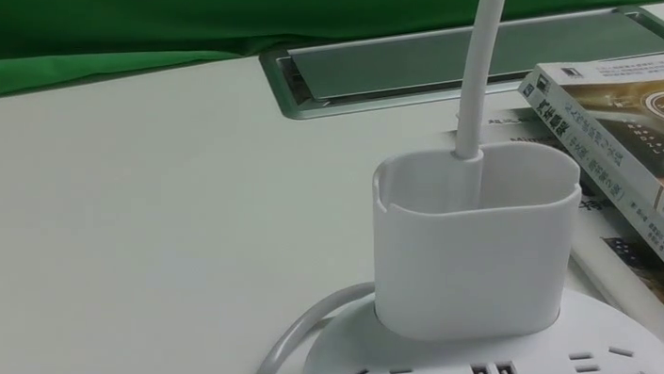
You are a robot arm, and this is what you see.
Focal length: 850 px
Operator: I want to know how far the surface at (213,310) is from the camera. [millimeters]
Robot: The surface at (213,310) sits about 388 mm away.
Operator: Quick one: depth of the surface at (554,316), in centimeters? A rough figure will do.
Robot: That's 33 cm.
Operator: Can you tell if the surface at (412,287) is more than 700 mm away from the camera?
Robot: No.
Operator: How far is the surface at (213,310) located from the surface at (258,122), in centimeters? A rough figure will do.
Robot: Roughly 19 cm.
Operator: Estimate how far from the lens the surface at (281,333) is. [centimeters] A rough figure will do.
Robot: The surface at (281,333) sits about 37 cm away.
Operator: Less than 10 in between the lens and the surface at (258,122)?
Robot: No.
